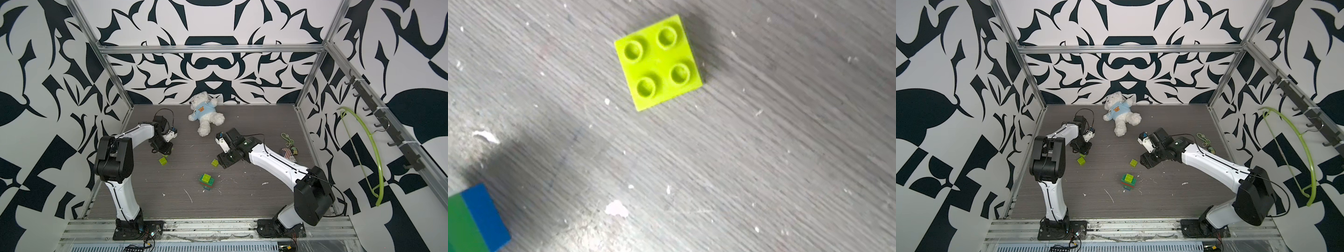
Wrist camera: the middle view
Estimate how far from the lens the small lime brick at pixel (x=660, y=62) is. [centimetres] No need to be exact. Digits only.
19
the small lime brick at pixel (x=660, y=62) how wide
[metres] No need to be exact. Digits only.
0.03
